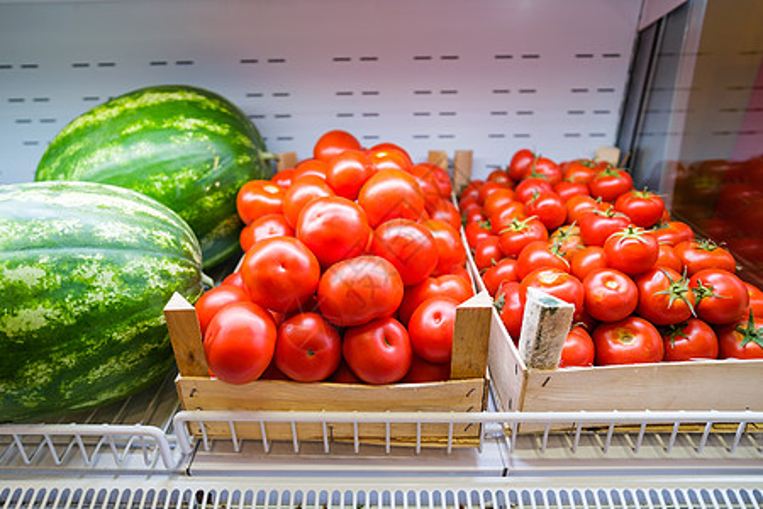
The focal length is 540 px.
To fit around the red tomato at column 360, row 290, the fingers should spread seven centimetres.
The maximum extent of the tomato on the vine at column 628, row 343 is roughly seven centimetres.
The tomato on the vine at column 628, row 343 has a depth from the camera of fifty-five centimetres.
